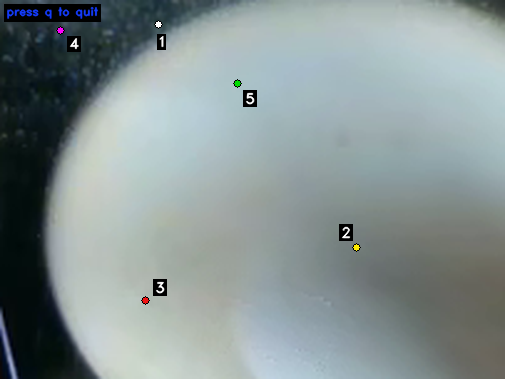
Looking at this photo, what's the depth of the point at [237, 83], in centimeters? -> From where the picture was taken, the point at [237, 83] is about 6.6 centimeters away.
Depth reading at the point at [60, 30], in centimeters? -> The point at [60, 30] is at a depth of 6.5 centimeters.
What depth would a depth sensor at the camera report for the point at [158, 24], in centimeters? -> In camera coordinates, the point at [158, 24] has a depth of 6.4 centimeters.
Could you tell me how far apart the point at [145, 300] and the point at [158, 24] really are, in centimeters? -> From the point at [145, 300] to the point at [158, 24] it is 2.6 centimeters.
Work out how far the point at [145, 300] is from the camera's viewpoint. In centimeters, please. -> From the viewpoint of this photo, the point at [145, 300] is 7.6 centimeters away.
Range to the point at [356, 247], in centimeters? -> The range from the camera to the point at [356, 247] is 7.2 centimeters.
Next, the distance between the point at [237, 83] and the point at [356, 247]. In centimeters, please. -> The Euclidean distance from the point at [237, 83] to the point at [356, 247] measures 1.8 centimeters.
